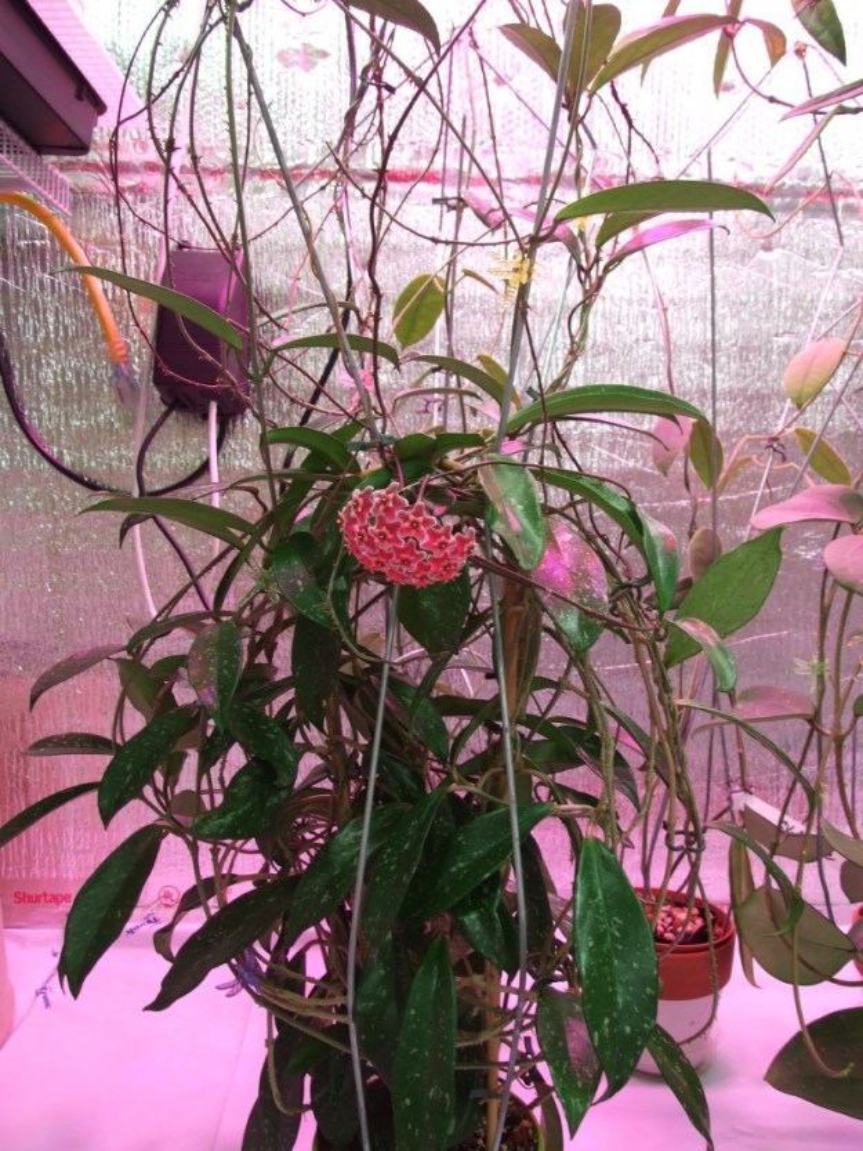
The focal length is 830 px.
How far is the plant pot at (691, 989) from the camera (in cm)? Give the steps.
Edge pixels: (674, 891), (703, 1069)
Actual size ≈ 16.9 cm
Apparent size = sqrt((703 - 674)^2 + (1069 - 891)^2) = 180 px
Distance from the camera = focal length * actual size / apparent size = 830 * 16.9 / 180 = 77.9 cm
